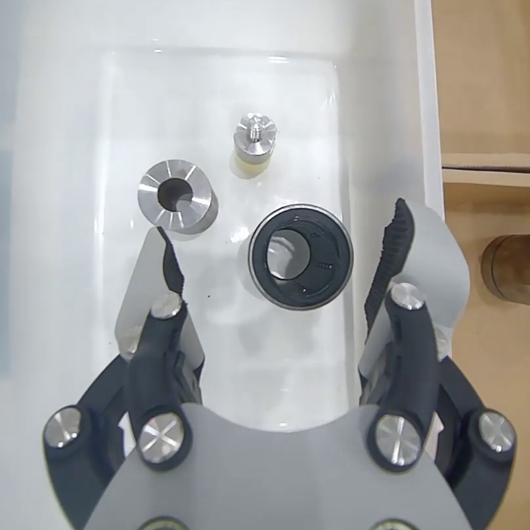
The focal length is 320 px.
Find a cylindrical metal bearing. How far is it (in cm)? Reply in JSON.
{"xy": [177, 200], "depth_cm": 16.7}
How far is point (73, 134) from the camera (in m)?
0.21
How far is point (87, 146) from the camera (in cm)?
20.8
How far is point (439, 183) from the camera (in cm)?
13.4
